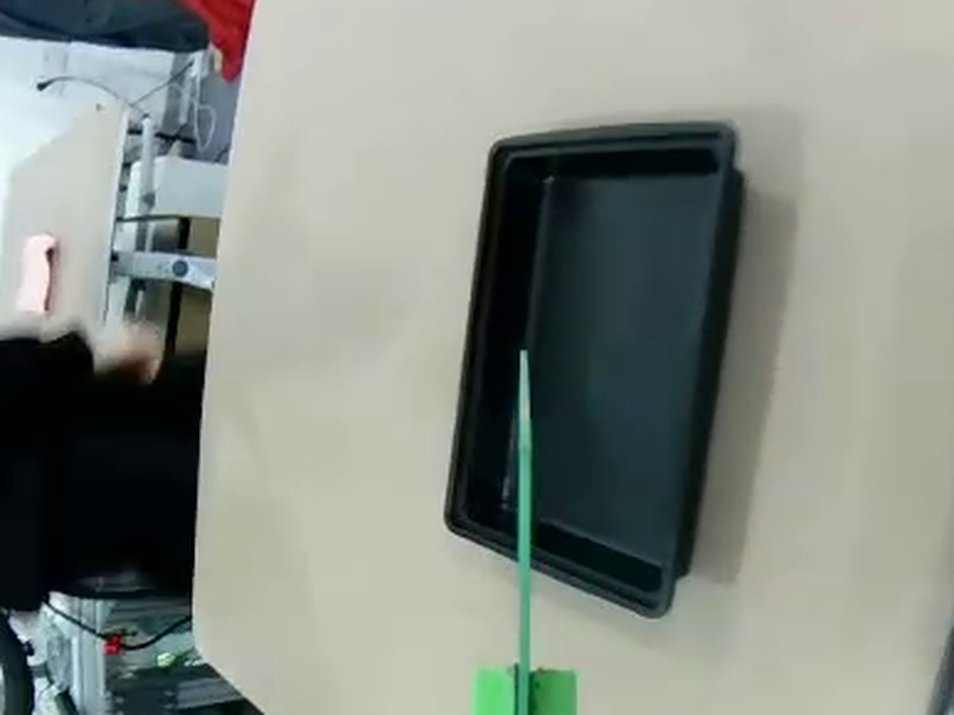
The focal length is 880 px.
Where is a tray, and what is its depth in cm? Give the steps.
Position in the image: (605, 237)
Edges: (562, 581), (622, 129)
Size in pixels = sqrt((622 - 562)^2 + (581 - 129)^2) = 456 px
True size ≈ 18.9 cm
Depth = focal length * true size / size in pixels = 880 * 18.9 / 456 = 36.5 cm
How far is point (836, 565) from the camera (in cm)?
30.8
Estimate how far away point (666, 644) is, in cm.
36.6
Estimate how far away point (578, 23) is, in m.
0.395
